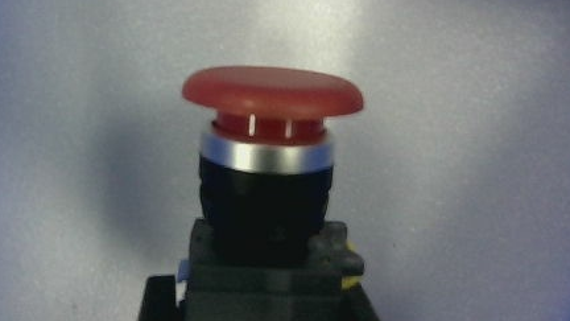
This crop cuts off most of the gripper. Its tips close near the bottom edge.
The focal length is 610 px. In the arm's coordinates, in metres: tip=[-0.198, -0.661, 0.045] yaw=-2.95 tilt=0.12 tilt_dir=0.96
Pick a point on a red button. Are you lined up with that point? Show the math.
Red button: pixel (272, 105)
Where the gripper would land: (251, 312)
Gap right in the image ~ 0.005 m
Gap up in the image ~ 0.059 m
Image right, in the arm's axes = (cos(yaw), sin(yaw)) = (cos(-2.95), sin(-2.95)) = (-0.982, -0.190)
Image up, in the arm's axes = (-sin(yaw), cos(yaw)) = (0.190, -0.982)
Move = gap right * image right + gap up * image up = 0.005 * (-0.982, -0.190) + 0.059 * (0.190, -0.982) = (0.006, -0.059) m
New position = tip + move = (-0.198, -0.661) + (0.006, -0.059) = (-0.192, -0.720) m
Length of the move = sqrt(0.006**2 + (-0.059)**2) = 0.059 m
Lined up (within 0.02 m)? 0.059 >= 0.02, so no
